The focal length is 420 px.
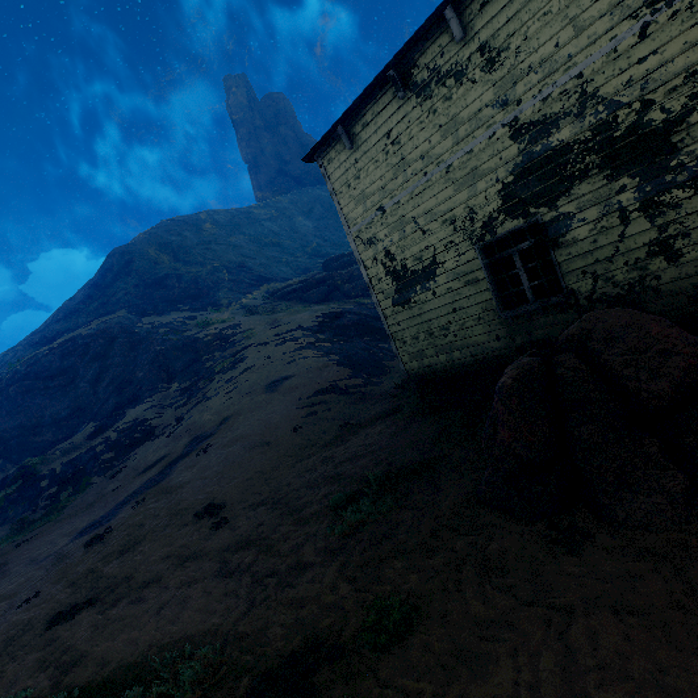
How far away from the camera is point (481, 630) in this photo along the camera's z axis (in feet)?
11.5

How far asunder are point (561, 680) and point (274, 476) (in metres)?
8.76

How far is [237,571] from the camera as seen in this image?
6.54 m

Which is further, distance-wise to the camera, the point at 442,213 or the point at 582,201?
the point at 442,213

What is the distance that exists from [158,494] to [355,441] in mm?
6514

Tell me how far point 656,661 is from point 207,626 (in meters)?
4.95

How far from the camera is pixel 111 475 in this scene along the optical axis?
19.9 metres

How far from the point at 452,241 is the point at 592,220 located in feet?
8.79

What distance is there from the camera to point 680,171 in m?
5.58

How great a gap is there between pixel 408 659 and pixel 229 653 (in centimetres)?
224

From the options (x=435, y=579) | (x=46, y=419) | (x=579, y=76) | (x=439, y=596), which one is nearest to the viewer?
(x=439, y=596)

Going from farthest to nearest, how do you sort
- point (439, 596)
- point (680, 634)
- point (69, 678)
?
point (69, 678), point (439, 596), point (680, 634)

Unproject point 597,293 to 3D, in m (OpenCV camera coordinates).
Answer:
(4.17, -0.92, 6.85)

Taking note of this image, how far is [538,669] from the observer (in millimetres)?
2933

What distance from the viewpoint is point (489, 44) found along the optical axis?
22.6 ft

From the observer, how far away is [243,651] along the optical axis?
15.1 ft

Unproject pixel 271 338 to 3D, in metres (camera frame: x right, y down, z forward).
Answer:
(-4.45, -0.58, 24.83)

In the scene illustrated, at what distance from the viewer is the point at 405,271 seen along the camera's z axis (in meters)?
9.82

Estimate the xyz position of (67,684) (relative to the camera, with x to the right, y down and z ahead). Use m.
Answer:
(-3.53, 4.23, 5.37)

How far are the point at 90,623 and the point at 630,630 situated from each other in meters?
7.67

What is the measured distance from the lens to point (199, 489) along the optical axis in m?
11.8

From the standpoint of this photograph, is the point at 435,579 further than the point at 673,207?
No

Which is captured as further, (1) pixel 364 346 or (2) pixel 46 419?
(2) pixel 46 419
